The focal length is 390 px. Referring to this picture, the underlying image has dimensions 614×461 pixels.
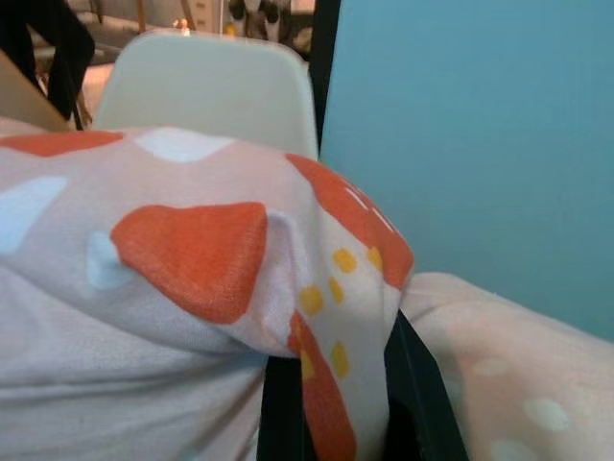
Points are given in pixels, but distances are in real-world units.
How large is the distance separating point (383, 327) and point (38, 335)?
64 mm

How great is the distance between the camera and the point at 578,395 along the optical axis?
0.261 feet

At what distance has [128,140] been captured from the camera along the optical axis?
8.5cm

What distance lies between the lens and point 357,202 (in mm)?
80

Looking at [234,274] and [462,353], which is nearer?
[234,274]

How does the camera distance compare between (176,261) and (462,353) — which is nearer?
(176,261)

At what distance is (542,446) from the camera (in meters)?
0.077

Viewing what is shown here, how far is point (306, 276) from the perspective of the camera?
0.213ft

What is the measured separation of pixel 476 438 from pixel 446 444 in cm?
2.8

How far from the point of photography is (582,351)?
0.088 metres

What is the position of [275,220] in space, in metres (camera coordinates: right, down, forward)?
(-0.005, -0.001, 0.066)

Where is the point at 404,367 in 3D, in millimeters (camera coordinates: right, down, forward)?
(18, 25, 69)

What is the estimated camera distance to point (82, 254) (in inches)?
2.75

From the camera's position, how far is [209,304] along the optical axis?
6.1 cm

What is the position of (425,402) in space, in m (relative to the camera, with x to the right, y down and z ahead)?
(0.019, 0.029, 0.063)

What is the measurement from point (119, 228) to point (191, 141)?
0.099 feet

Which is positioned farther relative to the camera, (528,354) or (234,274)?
(528,354)

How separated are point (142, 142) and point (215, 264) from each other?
1.59 inches

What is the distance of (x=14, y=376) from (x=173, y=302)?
3.9 cm

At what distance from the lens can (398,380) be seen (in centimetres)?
6.8

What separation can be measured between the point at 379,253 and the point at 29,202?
0.065 meters
